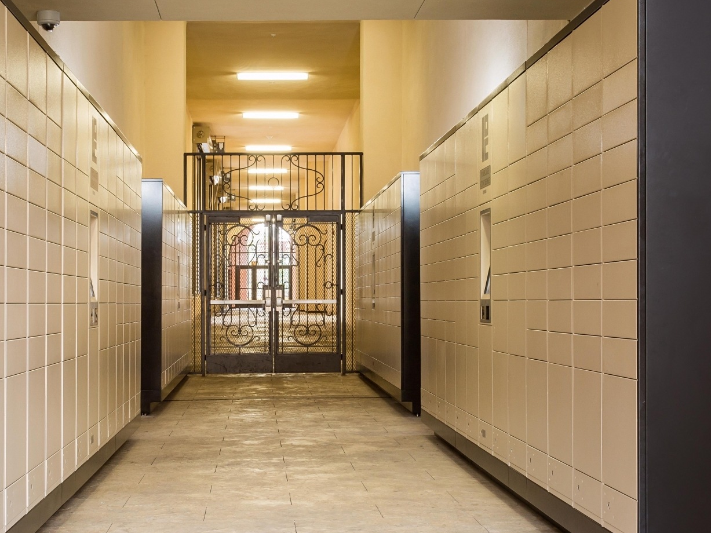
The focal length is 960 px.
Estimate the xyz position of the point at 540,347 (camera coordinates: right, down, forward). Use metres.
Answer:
(0.91, 0.40, 4.80)

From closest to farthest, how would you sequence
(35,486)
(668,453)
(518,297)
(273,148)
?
(668,453) < (35,486) < (518,297) < (273,148)

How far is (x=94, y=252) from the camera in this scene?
5618 mm

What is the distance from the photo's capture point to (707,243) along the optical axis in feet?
11.8

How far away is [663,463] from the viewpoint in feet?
11.6

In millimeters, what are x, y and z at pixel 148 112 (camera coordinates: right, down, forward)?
(-3047, -2276, 14023)

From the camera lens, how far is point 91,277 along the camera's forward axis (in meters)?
5.61

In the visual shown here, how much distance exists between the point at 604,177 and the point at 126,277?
4.15 m

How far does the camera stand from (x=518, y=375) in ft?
17.1

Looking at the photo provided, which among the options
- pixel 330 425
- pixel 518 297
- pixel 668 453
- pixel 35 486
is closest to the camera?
pixel 668 453

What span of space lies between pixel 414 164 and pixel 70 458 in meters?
8.85

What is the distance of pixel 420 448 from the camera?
7254mm

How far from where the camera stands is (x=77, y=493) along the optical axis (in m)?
5.51

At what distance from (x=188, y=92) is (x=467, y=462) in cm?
1245

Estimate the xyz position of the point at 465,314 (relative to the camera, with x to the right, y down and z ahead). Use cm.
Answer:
(73, 32, 649)

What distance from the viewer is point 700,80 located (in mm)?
3600

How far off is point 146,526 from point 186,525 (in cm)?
19

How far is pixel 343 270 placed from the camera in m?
13.9

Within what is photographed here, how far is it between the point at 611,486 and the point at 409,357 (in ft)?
18.3

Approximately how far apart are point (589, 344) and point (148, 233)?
6472 mm

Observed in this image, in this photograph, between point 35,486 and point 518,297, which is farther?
point 518,297

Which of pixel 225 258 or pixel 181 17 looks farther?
pixel 225 258
